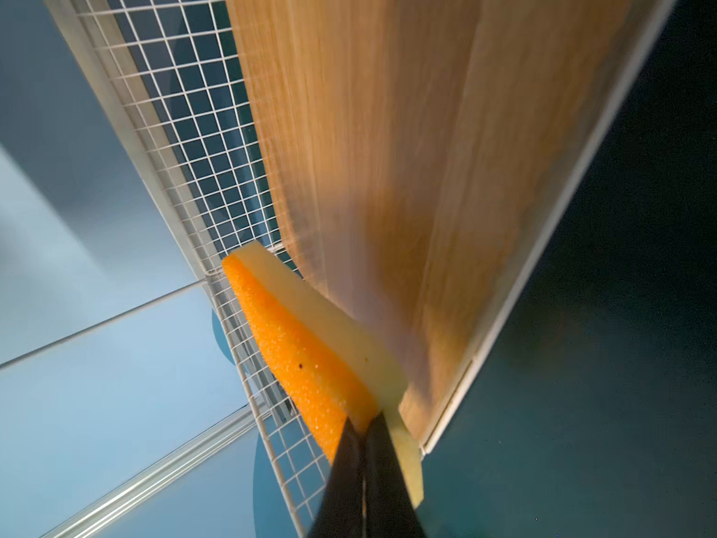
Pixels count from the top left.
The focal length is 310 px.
(1) Report the depth value at the surface at 262,12. Measure in centimetres.
Solution: Roughly 12.8cm
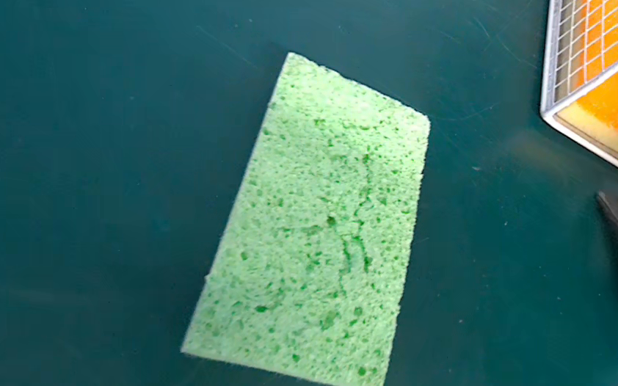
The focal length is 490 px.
(2) Report the depth value at the surface at 517,224. Measure in centimetres.
Solution: Roughly 24.3cm
